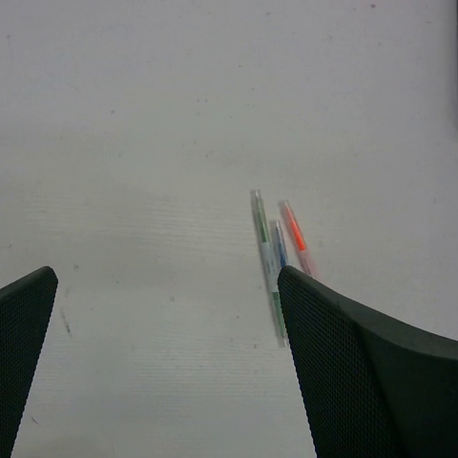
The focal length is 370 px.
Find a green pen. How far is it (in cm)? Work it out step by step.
Position in the image: (269, 261)
Endpoints: (255, 189), (286, 346)
Size in pixels = sqrt((286 - 255)^2 + (346 - 189)^2) = 160 px
Physical size ≈ 15.3 cm
Distance = focal length * physical size / size in pixels = 370 * 15.3 / 160 = 35.4 cm
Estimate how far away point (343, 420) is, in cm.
9.2
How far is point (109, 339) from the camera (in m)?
0.331
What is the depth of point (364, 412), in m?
0.081
